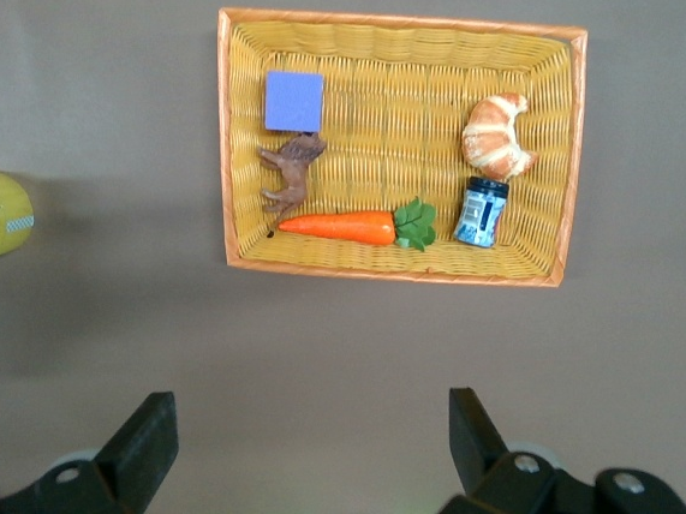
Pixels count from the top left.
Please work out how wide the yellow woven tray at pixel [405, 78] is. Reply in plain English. About 39.5 cm across.
